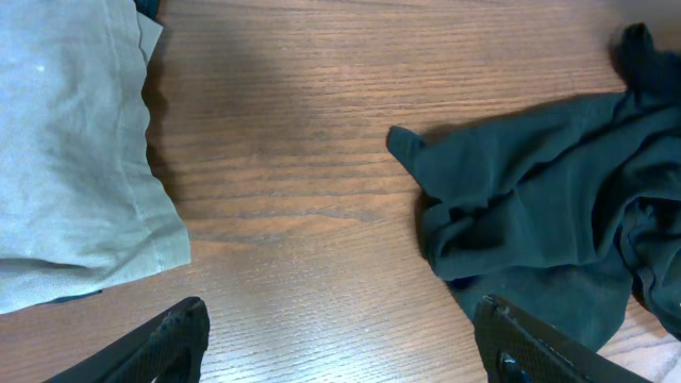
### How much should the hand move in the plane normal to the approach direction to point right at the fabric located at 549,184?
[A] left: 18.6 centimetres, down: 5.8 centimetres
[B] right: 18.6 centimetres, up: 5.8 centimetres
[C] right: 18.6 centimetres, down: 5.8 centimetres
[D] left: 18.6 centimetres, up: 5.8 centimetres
[C]

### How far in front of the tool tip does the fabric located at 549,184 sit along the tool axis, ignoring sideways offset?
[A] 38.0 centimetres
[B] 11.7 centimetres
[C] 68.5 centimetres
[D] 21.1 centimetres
[D]

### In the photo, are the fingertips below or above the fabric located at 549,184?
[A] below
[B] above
[A]

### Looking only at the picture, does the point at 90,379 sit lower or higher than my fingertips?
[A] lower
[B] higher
[A]

